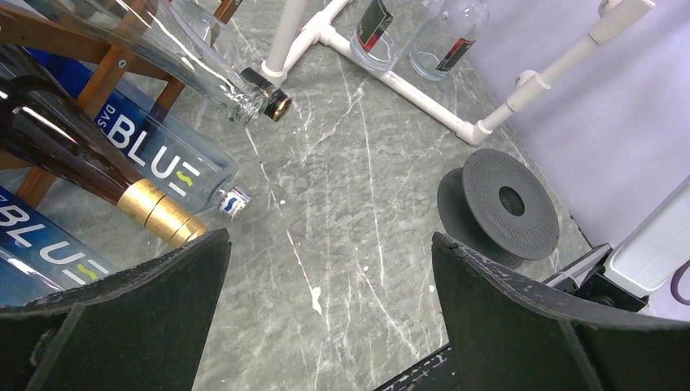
[request] If fog creeps into the image from the bottom edge, which of the silver cap at <236, 199> or the bottle at <51, 136> is swallowed first?
[reply] the silver cap
[request] Which of the two gets the larger horizontal pixel coordinate, the silver cap at <236, 199> or the bottle at <51, 136>?
[reply] the silver cap
[request] Would a line sliding down from the top of the photo reach the silver cap at <236, 199> before the bottle at <51, 136>?
[reply] no
[request] To widen the gap between the silver cap at <236, 199> and the bottle at <51, 136> by moving only the silver cap at <236, 199>, should it be shoved left or right in the image?
[reply] right
